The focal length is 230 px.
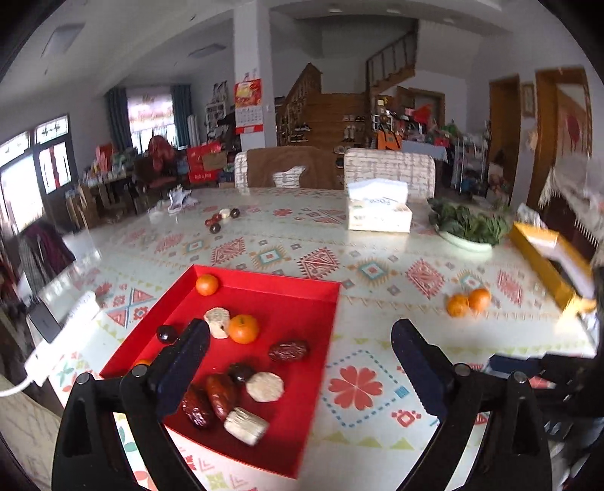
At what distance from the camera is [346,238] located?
467 millimetres

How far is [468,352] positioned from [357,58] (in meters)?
5.683

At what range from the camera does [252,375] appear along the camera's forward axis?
7.71 inches

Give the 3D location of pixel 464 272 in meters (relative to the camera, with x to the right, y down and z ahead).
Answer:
(0.296, 0.032, 0.345)

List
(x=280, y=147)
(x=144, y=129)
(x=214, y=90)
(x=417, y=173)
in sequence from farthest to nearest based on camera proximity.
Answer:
(x=214, y=90) → (x=144, y=129) → (x=280, y=147) → (x=417, y=173)

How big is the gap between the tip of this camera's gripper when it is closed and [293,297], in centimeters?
19.3

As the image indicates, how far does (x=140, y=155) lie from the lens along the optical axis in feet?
9.141

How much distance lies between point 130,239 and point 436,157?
10.075ft

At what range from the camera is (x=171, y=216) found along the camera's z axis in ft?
2.153

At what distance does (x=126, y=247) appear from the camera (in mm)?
496

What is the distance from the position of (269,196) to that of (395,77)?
185.74 inches

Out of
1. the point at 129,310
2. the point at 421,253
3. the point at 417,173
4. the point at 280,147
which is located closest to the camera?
the point at 129,310

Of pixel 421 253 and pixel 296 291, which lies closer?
pixel 296 291

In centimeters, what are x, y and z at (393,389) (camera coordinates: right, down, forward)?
(9.4, 13.8, 19.4)

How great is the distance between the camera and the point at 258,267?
0.394m

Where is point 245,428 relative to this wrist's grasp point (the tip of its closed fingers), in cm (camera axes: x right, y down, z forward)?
(-4.6, 10.7, 1.6)

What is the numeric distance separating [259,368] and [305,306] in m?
0.109

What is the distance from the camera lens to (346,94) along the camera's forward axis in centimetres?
366.2

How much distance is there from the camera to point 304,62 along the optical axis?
4054 mm

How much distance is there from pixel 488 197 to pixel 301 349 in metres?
3.812

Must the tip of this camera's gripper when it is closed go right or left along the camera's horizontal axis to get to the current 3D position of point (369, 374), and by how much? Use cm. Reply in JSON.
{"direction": "right", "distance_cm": 7.2}

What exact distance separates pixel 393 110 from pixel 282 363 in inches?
135.26

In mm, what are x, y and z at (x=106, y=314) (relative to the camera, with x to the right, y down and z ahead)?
(-340, 104, 289)

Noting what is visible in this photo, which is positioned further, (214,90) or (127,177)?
(214,90)

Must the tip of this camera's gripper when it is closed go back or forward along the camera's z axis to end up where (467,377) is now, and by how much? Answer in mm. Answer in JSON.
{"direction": "back", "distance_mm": 74}

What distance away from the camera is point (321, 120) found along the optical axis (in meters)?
3.558

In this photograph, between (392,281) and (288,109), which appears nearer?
(392,281)
